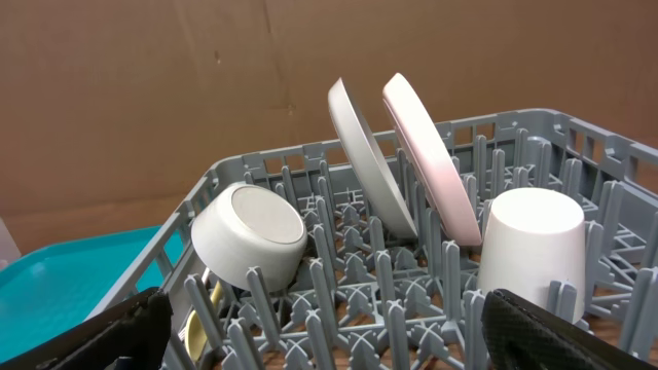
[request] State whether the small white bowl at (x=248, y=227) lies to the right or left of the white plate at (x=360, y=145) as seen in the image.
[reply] Left
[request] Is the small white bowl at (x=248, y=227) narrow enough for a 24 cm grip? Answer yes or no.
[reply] Yes
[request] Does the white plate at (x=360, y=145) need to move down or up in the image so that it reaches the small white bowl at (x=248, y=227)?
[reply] Down
